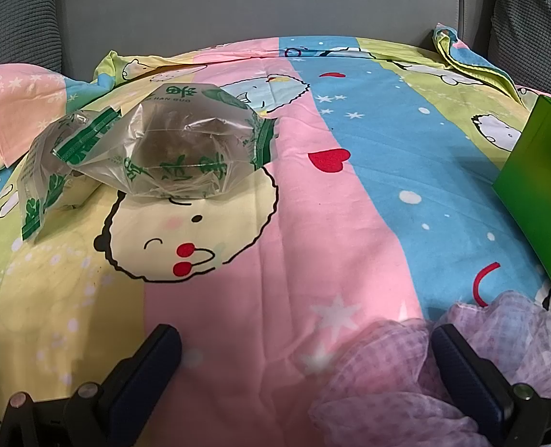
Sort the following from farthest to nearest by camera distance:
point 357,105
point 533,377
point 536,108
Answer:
point 357,105, point 536,108, point 533,377

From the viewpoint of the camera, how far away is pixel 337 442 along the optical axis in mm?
68

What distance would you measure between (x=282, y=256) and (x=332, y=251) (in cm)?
2.2

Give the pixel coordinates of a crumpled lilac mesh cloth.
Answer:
(393, 387)

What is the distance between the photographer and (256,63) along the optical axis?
13.05 inches

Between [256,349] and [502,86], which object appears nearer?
[256,349]

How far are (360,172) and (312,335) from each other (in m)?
0.103

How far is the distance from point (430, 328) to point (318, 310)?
45 mm

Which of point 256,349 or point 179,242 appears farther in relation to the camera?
point 179,242

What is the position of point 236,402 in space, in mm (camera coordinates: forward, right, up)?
(90, -15, -62)

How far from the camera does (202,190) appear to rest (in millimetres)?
149

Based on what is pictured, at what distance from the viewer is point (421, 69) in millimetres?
335

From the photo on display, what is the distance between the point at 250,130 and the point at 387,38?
444 millimetres

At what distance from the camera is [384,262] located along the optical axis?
121mm

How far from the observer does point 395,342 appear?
0.090 metres

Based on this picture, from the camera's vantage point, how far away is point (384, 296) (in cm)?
11.1

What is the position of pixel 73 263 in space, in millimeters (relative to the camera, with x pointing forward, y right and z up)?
(135, -113, -20)

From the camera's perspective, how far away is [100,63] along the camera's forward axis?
380mm
